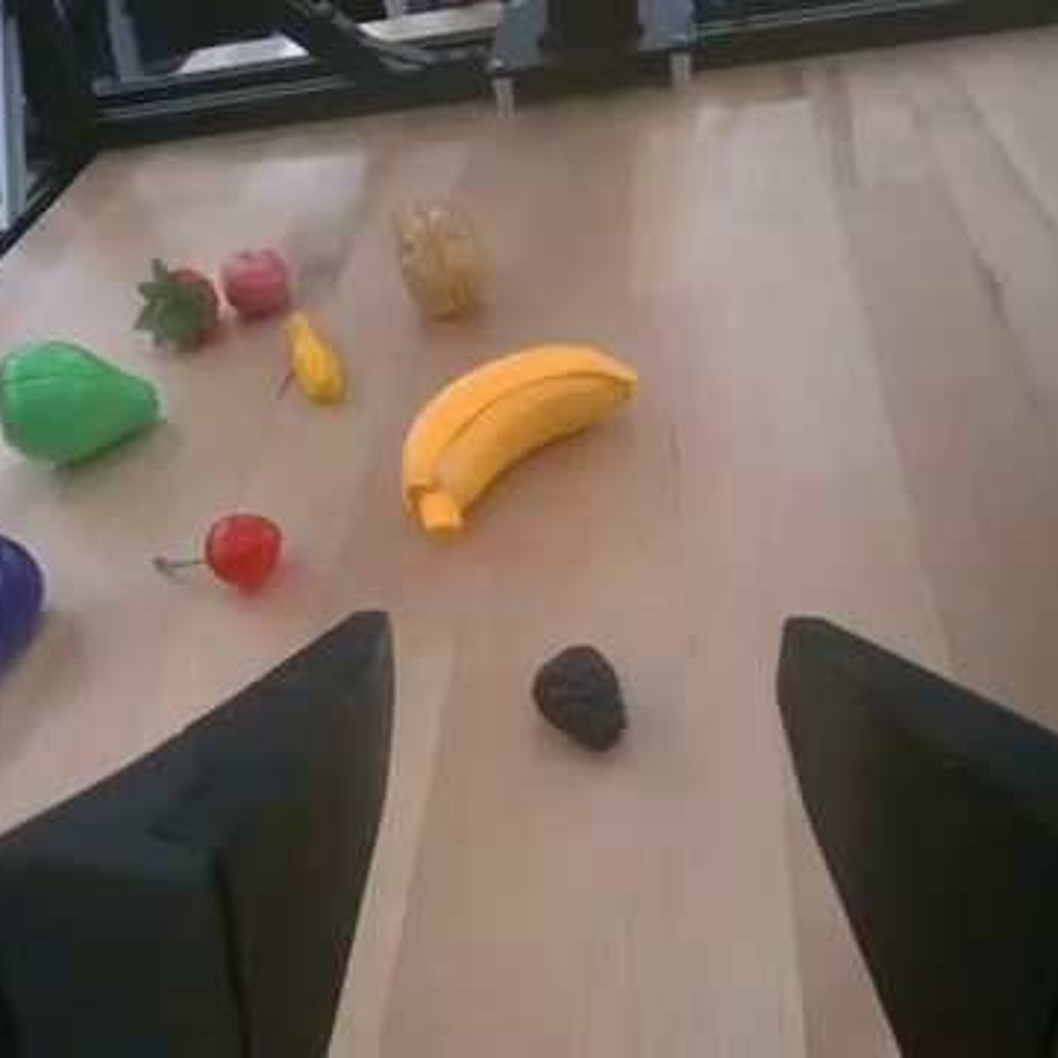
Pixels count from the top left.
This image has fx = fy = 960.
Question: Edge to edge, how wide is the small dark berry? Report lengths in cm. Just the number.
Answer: 2.7

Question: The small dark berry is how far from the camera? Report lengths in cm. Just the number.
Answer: 25.5

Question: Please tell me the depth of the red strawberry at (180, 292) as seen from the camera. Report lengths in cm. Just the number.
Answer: 43.8

